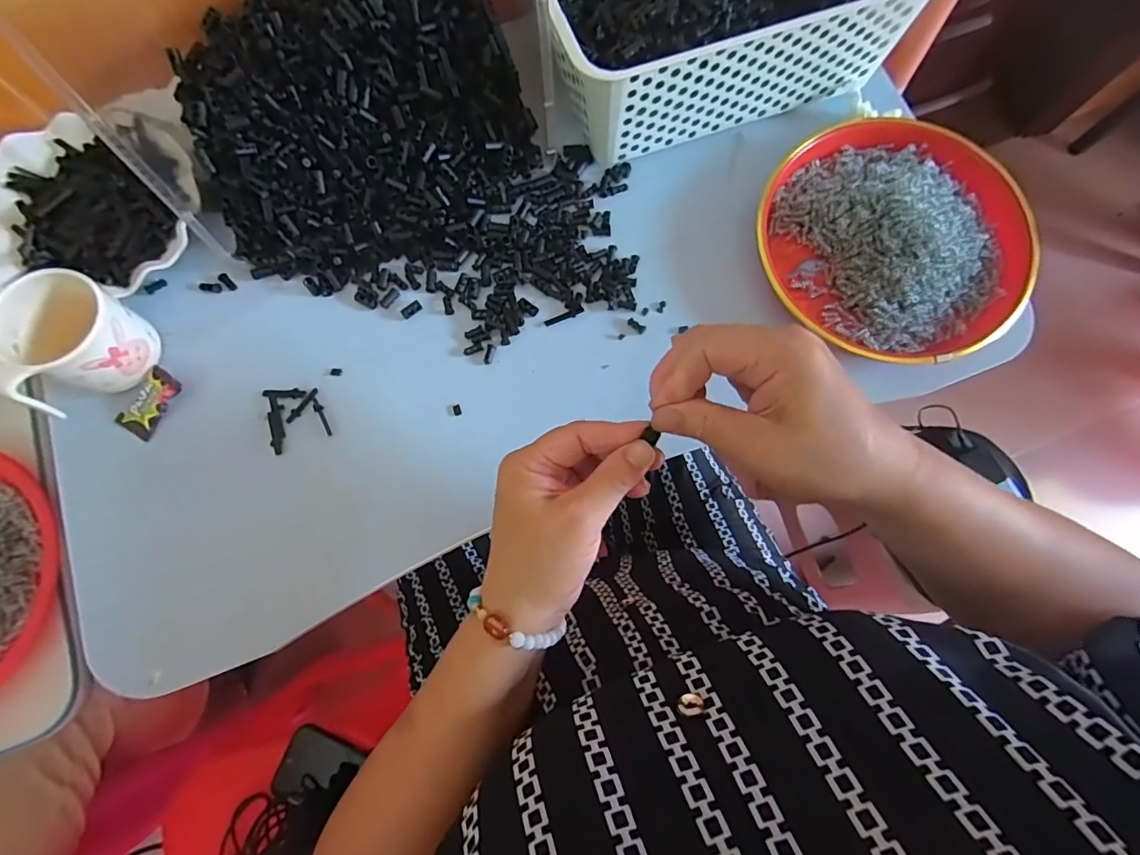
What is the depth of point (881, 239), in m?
0.413
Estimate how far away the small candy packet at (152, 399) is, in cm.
40.9
